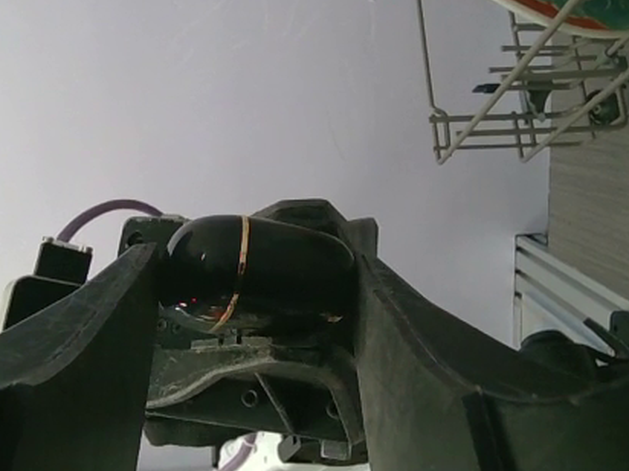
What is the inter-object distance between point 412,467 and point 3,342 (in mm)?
65

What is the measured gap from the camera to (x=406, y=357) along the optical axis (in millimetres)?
96

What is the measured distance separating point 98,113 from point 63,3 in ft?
0.409

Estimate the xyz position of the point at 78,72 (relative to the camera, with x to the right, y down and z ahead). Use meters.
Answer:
(-0.264, -0.183, 0.640)

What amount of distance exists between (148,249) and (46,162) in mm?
592

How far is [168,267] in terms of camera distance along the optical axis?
0.139 metres

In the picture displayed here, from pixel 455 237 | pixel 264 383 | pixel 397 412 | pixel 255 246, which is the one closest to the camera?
pixel 397 412

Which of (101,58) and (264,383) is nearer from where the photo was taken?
(264,383)

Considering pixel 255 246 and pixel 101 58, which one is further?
pixel 101 58

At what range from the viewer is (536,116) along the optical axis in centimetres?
48.6

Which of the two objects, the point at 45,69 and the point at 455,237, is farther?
the point at 455,237

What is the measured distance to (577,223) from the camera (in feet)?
1.993

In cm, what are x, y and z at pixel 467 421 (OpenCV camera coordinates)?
(1.7, 2.1, 7.0)

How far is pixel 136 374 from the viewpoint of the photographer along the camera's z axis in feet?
0.400

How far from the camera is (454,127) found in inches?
27.14

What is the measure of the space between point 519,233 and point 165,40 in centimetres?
47.5

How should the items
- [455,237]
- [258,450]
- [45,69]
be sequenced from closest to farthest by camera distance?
[258,450]
[45,69]
[455,237]

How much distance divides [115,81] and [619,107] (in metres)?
0.497

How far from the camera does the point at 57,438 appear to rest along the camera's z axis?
0.076 metres

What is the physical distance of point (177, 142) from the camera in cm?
67.3

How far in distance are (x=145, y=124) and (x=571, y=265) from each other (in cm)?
48.0

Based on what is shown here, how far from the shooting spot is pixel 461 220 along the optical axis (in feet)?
2.398

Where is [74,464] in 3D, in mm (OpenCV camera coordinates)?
(-34, 32, 83)
